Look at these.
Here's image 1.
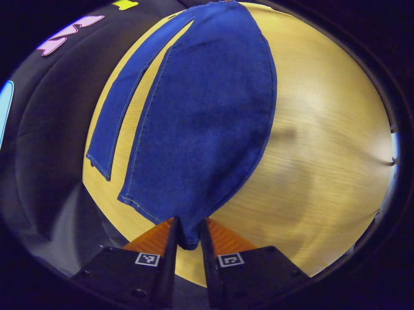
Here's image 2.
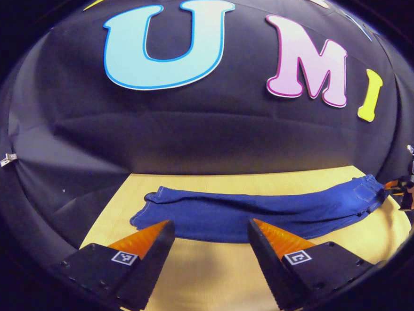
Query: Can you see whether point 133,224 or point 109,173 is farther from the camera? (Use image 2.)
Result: point 109,173
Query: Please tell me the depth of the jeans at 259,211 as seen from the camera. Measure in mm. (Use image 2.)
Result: 364 millimetres
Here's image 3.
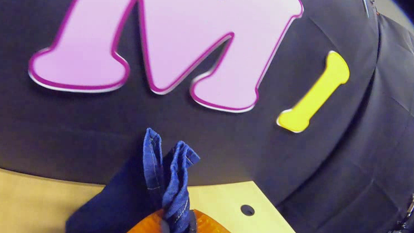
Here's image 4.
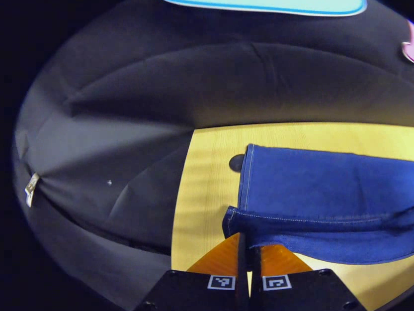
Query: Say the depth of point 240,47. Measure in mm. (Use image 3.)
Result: 199 millimetres
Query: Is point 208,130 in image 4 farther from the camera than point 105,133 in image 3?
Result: yes
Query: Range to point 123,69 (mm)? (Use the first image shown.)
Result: 312 millimetres
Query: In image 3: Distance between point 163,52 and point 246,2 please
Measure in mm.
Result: 114 millimetres
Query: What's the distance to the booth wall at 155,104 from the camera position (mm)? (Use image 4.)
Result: 307 millimetres
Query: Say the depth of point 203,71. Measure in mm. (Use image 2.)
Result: 288 millimetres
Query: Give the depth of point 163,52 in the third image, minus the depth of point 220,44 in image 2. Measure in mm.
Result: -77 millimetres
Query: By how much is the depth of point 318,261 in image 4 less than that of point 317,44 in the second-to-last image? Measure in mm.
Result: 79 millimetres
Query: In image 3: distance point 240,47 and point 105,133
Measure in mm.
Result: 218 millimetres
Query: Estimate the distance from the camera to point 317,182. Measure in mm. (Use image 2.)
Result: 462 millimetres
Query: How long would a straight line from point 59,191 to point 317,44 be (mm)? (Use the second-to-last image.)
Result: 591 millimetres
